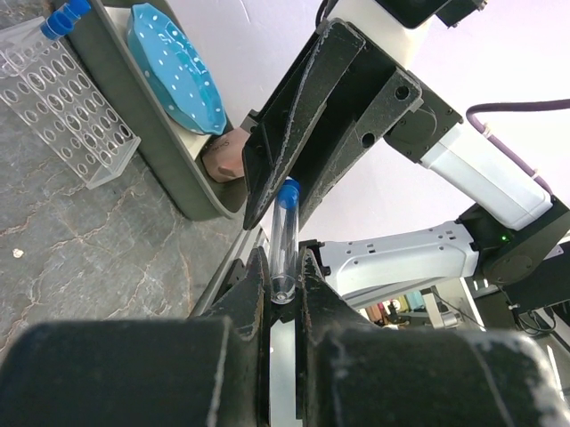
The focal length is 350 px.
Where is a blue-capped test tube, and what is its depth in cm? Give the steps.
Pixel: (283, 245)
Edges: (271, 240), (298, 241)
Apparent size = sqrt((298 - 271)^2 + (241 - 240)^2) = 27 px
Physical size: about 1.1 cm
Depth = focal length * physical size / apparent size = 350 * 1.1 / 27 = 14.3 cm
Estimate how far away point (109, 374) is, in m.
0.032
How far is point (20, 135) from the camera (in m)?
0.277
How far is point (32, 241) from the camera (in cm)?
25.4
